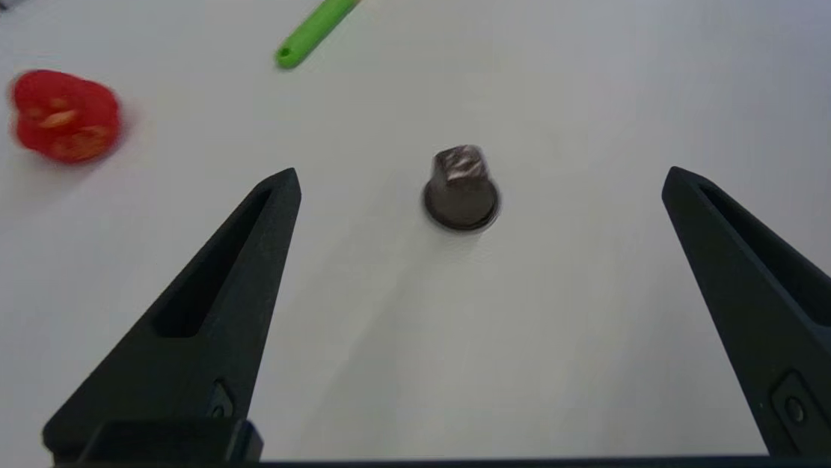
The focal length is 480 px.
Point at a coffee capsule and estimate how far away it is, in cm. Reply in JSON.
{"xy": [459, 188], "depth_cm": 20.0}
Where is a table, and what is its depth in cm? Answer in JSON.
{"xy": [639, 64], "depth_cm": 27.4}
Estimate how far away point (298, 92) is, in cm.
27.1
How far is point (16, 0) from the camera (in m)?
0.334
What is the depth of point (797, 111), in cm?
24.6
